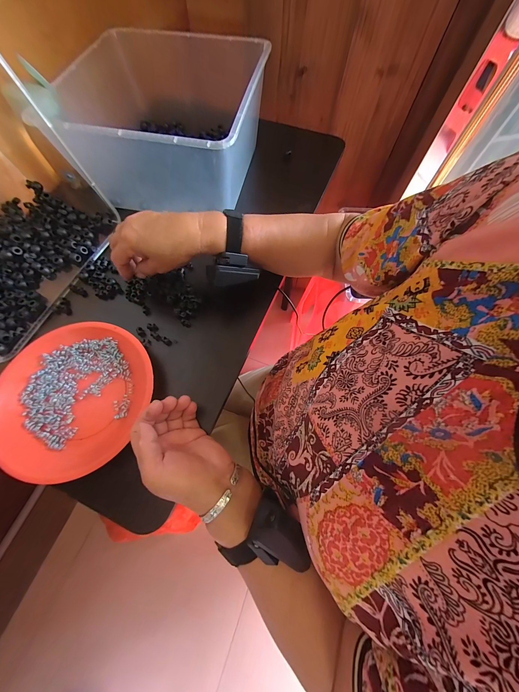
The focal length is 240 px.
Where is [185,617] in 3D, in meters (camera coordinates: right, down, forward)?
(-0.336, 1.226, 1.088)

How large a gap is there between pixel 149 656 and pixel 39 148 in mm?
1613

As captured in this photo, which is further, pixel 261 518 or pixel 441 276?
pixel 261 518

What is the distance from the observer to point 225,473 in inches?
9.72

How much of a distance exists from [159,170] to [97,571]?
1553 millimetres

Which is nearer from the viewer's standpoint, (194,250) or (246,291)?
(194,250)

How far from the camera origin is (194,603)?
1.14m

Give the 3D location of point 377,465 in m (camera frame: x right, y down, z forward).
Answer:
(0.082, 0.084, 0.168)

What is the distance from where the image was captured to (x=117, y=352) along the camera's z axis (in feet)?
1.11

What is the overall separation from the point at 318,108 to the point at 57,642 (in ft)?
6.03

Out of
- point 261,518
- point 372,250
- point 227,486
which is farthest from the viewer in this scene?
point 372,250

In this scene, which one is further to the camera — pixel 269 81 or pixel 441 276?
pixel 269 81

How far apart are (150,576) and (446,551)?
1.55 m

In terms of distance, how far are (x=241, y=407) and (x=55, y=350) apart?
33.8cm

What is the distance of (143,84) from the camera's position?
49.0 centimetres

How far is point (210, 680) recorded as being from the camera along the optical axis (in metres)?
0.94

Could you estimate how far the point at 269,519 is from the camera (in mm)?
205

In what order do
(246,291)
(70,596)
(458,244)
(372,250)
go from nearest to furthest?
1. (458,244)
2. (372,250)
3. (246,291)
4. (70,596)

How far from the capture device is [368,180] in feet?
2.37

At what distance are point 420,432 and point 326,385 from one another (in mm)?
86

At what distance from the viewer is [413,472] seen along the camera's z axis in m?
0.16

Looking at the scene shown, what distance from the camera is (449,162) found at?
563mm

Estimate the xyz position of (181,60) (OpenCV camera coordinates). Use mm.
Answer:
(-146, -537, 452)
